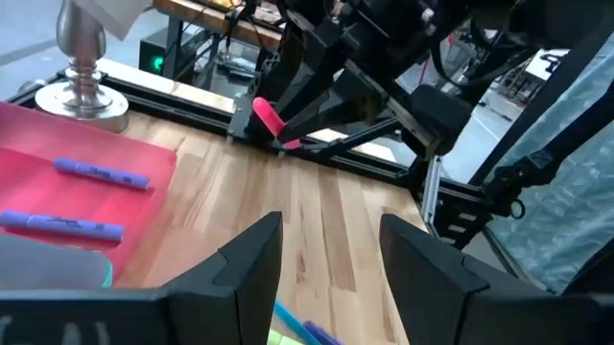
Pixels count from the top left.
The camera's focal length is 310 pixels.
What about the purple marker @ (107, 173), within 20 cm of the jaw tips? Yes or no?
No.
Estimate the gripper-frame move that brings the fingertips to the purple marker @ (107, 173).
Left 28.5 cm, down 8.6 cm, forward 29.9 cm.
